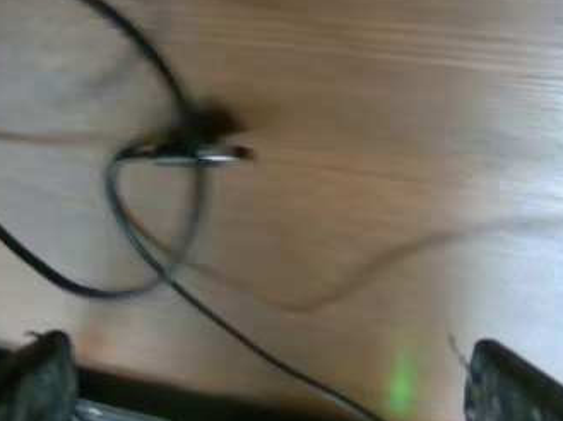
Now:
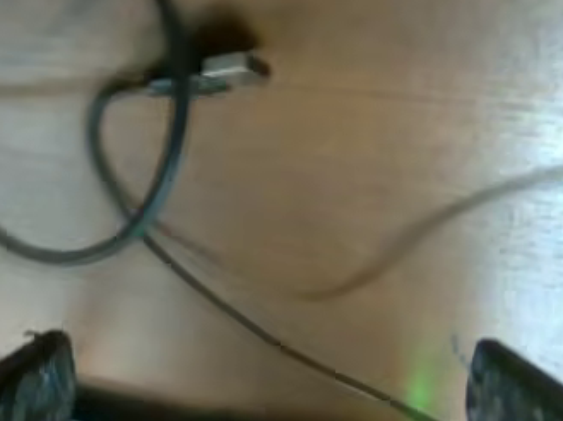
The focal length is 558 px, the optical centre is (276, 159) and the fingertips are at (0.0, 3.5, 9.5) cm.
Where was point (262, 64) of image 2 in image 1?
[246, 149]
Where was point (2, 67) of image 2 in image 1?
[33, 126]
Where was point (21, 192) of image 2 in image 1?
[48, 221]
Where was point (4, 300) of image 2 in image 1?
[29, 301]
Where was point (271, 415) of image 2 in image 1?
[273, 400]
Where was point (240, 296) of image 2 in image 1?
[234, 307]
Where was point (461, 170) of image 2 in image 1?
[408, 224]
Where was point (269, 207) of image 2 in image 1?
[255, 244]
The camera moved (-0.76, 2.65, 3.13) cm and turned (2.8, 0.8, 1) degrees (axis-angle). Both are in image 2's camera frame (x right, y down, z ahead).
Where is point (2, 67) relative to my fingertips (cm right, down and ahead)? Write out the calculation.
Same point in image 1: (33, 126)
Lens distortion: small
With the camera's turn undone = (33, 126) rotated by (-2.8, -0.8, -1) degrees = (24, 158)
Shift in y = 158 - 67 = 91 px
Pixels from centre = 158 - 159 = -1 px
Depth = (focal length * move down - pixels from centre * move ahead) / shift = (558 * 2.65 - (-1) * 3.13) / 91 = (1478.7 - (-3.13)) / 91 = 1481.83 / 91 = 16.3 cm
Right of the camera = (x - centre x) * depth / focal length = (2 - 276) * 16.3 / 558 = -8.0 cm
Down from the camera = (y - centre y) * depth / focal length = (67 - 159) * 16.3 / 558 = -2.7 cm
Offset = (right, down, depth) - fingertips = (-8.0, -2.7, 16.3) - (0.0, 3.5, 9.5) = (-8.0, -6.2, 6.8) cm
If I closed now, would that point be between the fingertips? no
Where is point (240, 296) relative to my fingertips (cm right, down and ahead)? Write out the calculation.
Same point in image 1: (234, 307)
Lens distortion: small
With the camera's turn undone = (234, 307) rotated by (-2.8, -0.8, -1) degrees = (228, 338)
Shift in y = 338 - 296 = 42 px
Pixels from centre = 338 - 159 = 179 px
Depth = (focal length * move down - pixels from centre * move ahead) / shift = (558 * 2.65 - 179 * 3.13) / 42 = (1478.7 - 560.27) / 42 = 918.43 / 42 = 21.9 cm
Right of the camera = (x - centre x) * depth / focal length = (240 - 276) * 21.9 / 558 = -1.4 cm
Down from the camera = (y - centre y) * depth / focal length = (296 - 159) * 21.9 / 558 = 5.4 cm
Offset = (right, down, depth) - fingertips = (-1.4, 5.4, 21.9) - (0.0, 3.5, 9.5) = (-1.4, 1.9, 12.4) cm
If I closed now, would that point be between the fingertips? no
